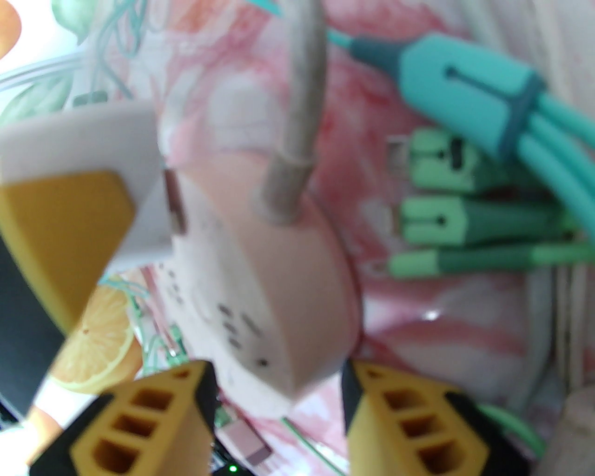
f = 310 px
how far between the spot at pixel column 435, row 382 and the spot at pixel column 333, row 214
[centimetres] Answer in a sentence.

The spot at pixel column 435, row 382 and the spot at pixel column 333, row 214 are 5.5 cm apart.

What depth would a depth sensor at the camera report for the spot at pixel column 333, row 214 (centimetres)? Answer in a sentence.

From the viewpoint of this photo, the spot at pixel column 333, row 214 is 8.4 cm away.

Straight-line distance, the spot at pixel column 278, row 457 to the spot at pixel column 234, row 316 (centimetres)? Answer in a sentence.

A string stretched from the spot at pixel column 278, row 457 to the spot at pixel column 234, row 316 would measure 21.3 cm.

